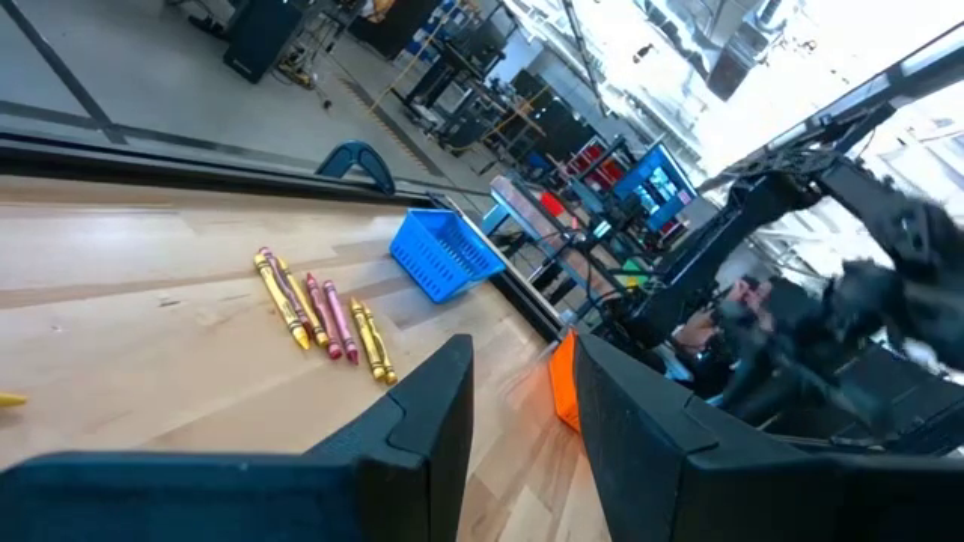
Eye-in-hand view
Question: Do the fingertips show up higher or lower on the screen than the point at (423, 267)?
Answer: lower

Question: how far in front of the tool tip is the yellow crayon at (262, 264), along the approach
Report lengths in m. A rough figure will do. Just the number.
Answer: 0.26

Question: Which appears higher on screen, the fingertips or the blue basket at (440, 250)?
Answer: the blue basket at (440, 250)

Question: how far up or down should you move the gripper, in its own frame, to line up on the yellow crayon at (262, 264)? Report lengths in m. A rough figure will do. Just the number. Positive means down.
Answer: 0.07

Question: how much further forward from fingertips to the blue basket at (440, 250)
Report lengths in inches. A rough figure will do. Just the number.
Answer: 17

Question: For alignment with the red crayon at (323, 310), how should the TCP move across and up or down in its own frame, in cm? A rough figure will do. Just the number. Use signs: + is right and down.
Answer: (-14, 10)

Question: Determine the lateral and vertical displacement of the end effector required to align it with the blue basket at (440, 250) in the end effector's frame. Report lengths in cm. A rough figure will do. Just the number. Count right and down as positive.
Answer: (-6, 11)

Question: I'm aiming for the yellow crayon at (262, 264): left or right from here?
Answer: left

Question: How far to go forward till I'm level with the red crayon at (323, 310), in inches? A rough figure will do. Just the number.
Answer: 10

